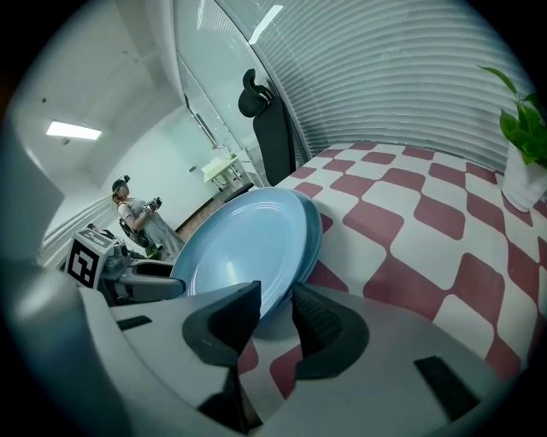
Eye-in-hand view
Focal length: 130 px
Say how much deeper the point at (x=196, y=194) sits than the point at (x=370, y=189). Roughly is fine. Answer: 293cm.
Determine whether the point at (x=325, y=172) is positioned farther from the camera than the point at (x=332, y=276). Write 1 for yes and 0 for no. Answer: 1
How far does the point at (x=380, y=246) lie from the point of view of this shot? Roughly is fine. Answer: 14cm.
How far does the point at (x=232, y=222) lie from the point of view of this shot? Roughly is fine. Answer: 25cm.
What's the camera's distance to the point at (x=336, y=307)? Roughly is fine. Answer: 6cm.
